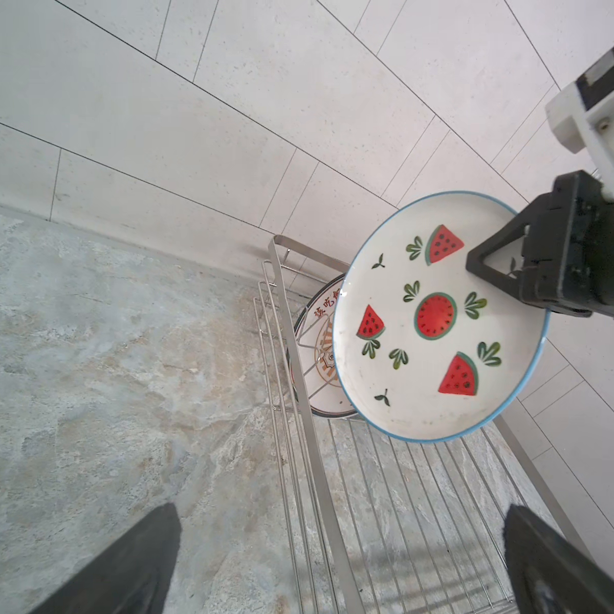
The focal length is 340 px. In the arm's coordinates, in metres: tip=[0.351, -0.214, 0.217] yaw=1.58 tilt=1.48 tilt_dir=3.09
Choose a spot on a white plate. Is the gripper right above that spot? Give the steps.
White plate: at (470, 352)
Where the gripper would land: below the picture
Offset right in the picture ≈ 0.130 m
Offset up in the picture ≈ 0.168 m
Picture right, in the arm's axes = (cos(yaw), sin(yaw)) = (cos(1.58), sin(1.58)) = (-0.009, 1.000)
Picture up, in the arm's axes = (-sin(yaw), cos(yaw)) = (-1.000, -0.009)
Move = offset right · picture right + offset up · picture up = 0.130 · (-0.009, 1.000) + 0.168 · (-1.000, -0.009) = (-0.169, 0.128) m
Target = tip + move = (0.351, -0.214) + (-0.169, 0.128) = (0.182, -0.086) m
Length of the move = √((-0.169)² + 0.128²) = 0.212 m
Lined up (within 0.02 m)? 0.212 ≥ 0.02, so no
